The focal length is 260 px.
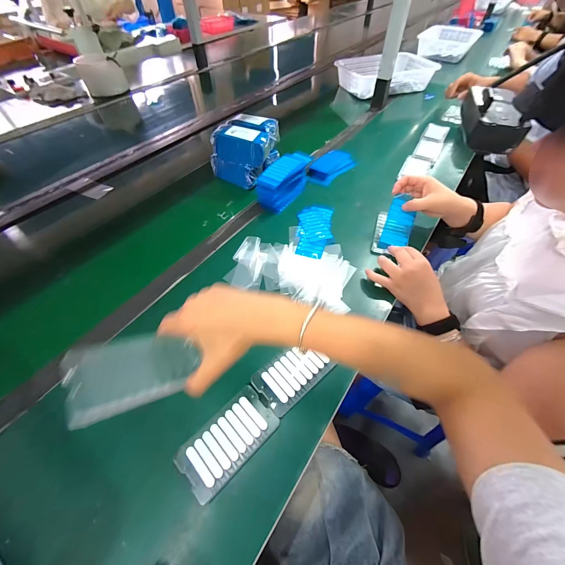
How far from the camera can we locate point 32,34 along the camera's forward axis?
1.39m

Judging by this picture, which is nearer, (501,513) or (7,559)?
(501,513)

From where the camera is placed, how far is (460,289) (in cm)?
46.7

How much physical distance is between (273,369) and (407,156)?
2.280 ft

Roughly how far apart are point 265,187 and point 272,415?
0.45m

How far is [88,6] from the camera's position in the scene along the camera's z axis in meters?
1.58

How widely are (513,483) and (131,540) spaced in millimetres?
361

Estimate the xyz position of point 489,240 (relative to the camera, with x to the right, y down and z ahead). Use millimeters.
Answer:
(367, -75, 468)

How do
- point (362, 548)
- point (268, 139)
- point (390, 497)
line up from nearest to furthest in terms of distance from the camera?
1. point (362, 548)
2. point (268, 139)
3. point (390, 497)

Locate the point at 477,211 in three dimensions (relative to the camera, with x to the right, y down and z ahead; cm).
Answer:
(39.5, -14.4, 53.4)

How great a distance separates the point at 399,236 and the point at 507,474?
0.43 meters

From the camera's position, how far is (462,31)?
4.522ft

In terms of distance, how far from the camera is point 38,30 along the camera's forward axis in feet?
4.71

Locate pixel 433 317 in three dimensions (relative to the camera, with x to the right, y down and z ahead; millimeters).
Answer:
(253, 59, 442)

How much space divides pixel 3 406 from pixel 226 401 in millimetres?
302

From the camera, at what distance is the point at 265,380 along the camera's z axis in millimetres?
377

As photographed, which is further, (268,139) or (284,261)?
(268,139)

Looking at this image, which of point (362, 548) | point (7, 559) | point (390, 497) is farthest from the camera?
point (390, 497)

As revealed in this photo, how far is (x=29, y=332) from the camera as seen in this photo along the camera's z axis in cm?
48.0

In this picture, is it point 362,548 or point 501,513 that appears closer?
point 501,513

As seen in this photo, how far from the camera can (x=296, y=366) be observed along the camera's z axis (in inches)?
15.42

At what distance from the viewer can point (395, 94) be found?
101.9 centimetres

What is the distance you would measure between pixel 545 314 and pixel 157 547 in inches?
19.89
